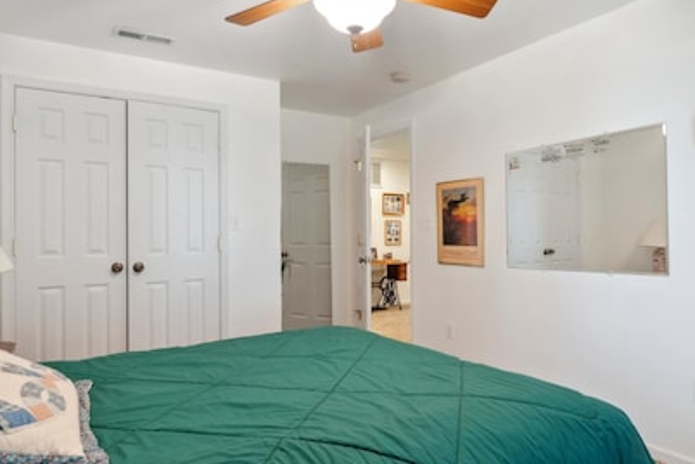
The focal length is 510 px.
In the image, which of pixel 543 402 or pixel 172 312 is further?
pixel 172 312

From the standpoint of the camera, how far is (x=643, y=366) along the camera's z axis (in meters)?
2.59

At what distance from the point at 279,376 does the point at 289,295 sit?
152 inches

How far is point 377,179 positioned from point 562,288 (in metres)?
5.28

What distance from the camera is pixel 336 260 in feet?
17.0

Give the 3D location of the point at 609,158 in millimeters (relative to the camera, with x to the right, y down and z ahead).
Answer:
(1493, -416, 2810)

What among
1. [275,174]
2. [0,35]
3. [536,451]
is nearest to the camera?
[536,451]

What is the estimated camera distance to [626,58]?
2.70 m

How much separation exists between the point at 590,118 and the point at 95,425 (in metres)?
2.83

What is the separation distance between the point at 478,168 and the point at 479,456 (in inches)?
110

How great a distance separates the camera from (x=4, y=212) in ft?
10.5

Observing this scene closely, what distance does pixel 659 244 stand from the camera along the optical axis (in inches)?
100

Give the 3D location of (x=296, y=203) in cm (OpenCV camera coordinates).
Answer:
(-54, -31, 552)

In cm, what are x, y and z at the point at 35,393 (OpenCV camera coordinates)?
(-70, 37, 117)

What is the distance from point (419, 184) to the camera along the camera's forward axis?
4.23m

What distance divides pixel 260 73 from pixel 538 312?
8.75ft

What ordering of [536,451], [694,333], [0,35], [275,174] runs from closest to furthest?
[536,451] < [694,333] < [0,35] < [275,174]

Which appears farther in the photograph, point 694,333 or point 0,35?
point 0,35

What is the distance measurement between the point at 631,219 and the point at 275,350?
2037 mm

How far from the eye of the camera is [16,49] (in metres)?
3.23

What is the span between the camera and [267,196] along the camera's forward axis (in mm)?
4103

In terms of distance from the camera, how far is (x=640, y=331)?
261 centimetres

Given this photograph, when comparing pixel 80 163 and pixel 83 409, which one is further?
pixel 80 163
